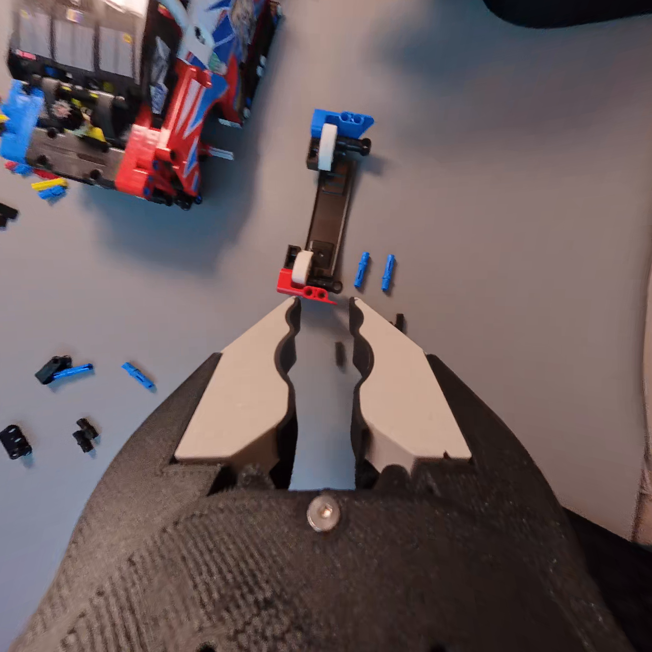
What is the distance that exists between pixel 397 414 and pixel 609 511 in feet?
0.676

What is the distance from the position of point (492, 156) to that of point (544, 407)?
0.173 metres

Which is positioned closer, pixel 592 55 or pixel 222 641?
pixel 222 641

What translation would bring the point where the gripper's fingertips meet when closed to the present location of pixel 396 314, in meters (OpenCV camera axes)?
(0.048, 0.006, 0.034)

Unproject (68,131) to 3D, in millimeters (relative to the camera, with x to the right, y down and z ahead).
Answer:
(-144, -109, 153)

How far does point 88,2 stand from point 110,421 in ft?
0.770

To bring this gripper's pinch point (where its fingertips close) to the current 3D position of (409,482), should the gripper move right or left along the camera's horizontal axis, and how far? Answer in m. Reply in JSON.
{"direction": "right", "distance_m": 0.018}

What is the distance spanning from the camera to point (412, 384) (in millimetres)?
83

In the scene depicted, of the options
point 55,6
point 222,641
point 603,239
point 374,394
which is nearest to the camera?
point 222,641

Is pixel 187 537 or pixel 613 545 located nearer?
pixel 187 537

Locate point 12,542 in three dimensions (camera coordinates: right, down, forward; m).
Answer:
(-0.215, 0.148, 0.188)

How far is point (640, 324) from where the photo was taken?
0.582 ft

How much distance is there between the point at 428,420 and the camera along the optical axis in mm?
72

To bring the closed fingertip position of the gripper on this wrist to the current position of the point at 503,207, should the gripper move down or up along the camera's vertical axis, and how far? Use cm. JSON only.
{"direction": "up", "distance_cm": 6.7}

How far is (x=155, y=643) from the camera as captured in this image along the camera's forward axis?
3.7cm

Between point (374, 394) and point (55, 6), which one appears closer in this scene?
point (374, 394)

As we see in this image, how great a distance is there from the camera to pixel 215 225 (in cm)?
19.6

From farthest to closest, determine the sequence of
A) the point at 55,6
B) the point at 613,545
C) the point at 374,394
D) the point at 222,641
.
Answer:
the point at 613,545 > the point at 55,6 > the point at 374,394 > the point at 222,641

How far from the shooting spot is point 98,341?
0.195 metres

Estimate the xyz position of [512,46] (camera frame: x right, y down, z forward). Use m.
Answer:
(0.132, -0.197, 0.193)

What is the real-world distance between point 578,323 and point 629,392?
2.08 inches

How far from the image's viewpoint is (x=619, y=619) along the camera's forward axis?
148 millimetres

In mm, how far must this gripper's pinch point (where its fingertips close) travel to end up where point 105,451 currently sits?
186

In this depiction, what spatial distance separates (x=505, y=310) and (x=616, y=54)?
0.195m

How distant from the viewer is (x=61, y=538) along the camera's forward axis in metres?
0.186

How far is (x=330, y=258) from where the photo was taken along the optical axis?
0.186 meters

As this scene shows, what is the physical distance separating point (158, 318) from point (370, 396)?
0.580 ft
